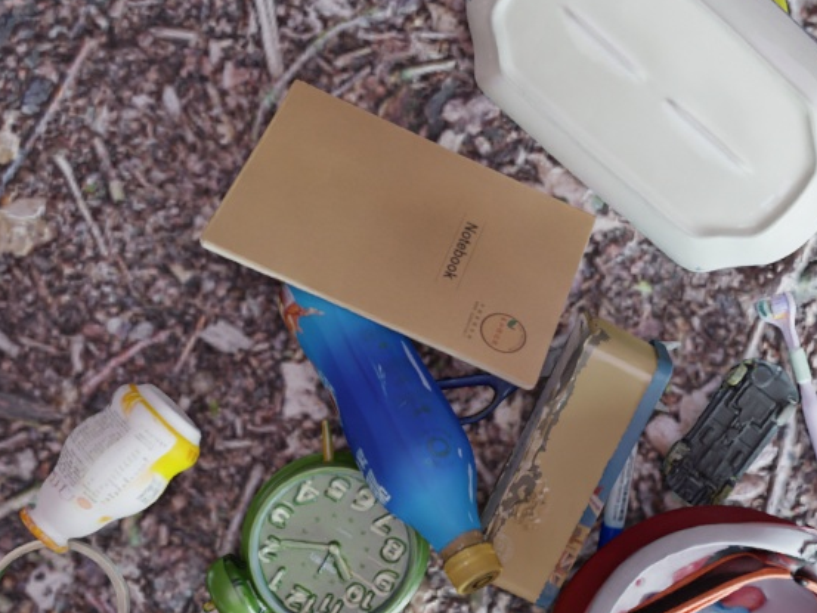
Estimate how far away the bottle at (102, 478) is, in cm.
80.5
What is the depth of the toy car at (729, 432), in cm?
87.1
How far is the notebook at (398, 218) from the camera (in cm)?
81.6
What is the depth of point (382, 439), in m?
0.76
